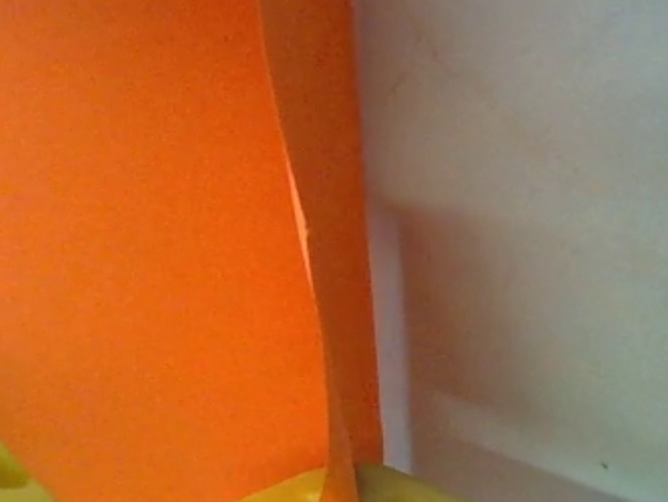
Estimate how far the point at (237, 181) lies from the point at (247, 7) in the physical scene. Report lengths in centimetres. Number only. 2
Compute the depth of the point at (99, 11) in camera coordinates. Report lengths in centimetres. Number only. 11
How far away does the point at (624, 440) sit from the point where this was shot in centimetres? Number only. 9
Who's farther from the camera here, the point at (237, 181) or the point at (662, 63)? point at (237, 181)
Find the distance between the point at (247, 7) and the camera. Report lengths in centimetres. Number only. 10
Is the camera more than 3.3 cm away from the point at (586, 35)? yes
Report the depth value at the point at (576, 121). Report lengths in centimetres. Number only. 8
